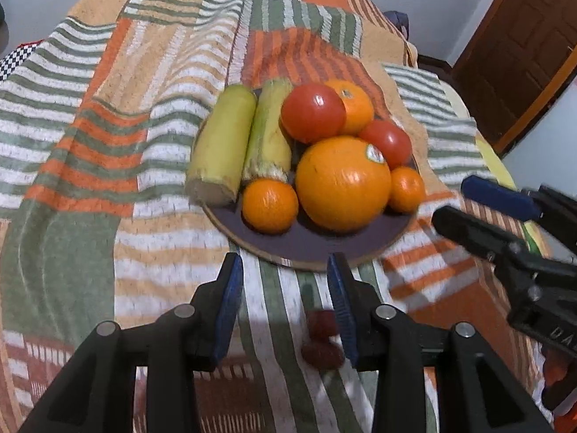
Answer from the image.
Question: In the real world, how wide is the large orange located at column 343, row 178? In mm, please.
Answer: Probably around 63 mm.

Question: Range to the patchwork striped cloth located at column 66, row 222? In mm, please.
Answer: Approximately 150 mm.

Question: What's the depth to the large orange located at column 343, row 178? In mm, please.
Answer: The large orange located at column 343, row 178 sits about 161 mm away.

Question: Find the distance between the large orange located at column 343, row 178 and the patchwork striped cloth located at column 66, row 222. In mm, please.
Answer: About 199 mm, straight-line.

